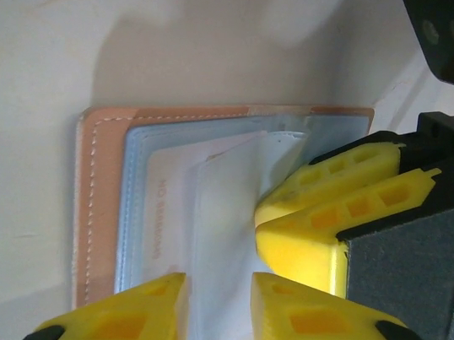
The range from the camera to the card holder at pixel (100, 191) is 8.9 cm.
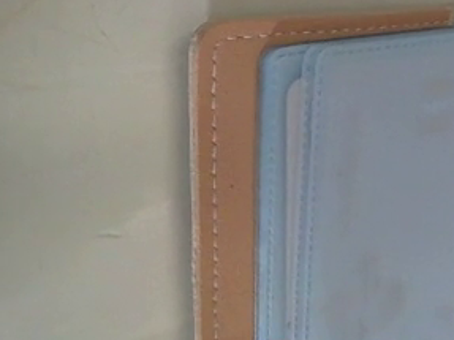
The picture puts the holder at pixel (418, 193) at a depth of 13.3 cm.
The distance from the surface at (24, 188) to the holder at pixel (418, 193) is 7.9 cm.
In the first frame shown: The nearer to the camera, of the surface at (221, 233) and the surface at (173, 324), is the surface at (173, 324).
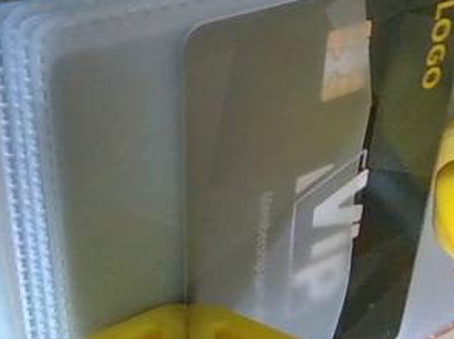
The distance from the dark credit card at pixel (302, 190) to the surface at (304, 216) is 0.5 cm.
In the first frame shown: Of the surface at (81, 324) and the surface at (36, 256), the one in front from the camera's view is the surface at (81, 324).
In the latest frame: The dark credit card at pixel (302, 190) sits 9.5 cm from the camera.
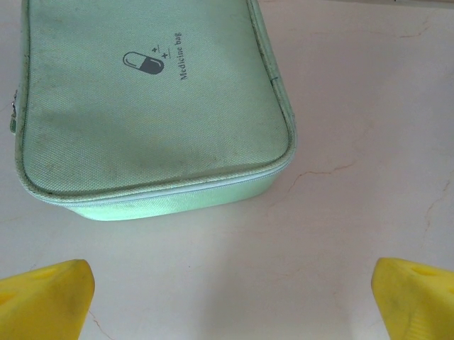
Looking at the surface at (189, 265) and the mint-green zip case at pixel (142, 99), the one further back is the surface at (189, 265).
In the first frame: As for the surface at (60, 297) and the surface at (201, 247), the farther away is the surface at (201, 247).
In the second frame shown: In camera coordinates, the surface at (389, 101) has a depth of 12.2 cm.
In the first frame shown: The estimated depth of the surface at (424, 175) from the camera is 11.0 cm.
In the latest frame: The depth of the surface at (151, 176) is 21.1 cm.
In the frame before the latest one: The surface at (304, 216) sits 9.8 cm from the camera.
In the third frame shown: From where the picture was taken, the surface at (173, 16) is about 6.8 cm away.
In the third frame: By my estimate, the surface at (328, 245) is 10.6 cm from the camera.
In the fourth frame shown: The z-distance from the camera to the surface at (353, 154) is 34.1 cm.
